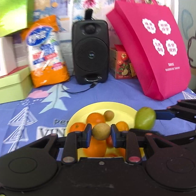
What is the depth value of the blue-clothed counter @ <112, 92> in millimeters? roughly 385 mm
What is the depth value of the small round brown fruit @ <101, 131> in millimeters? roughly 137 mm
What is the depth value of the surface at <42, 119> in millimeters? roughly 274 mm
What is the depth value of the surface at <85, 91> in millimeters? roughly 390 mm
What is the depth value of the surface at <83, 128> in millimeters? roughly 231 mm
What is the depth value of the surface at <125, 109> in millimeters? roughly 307 mm
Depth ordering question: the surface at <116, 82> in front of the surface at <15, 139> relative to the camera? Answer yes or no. no
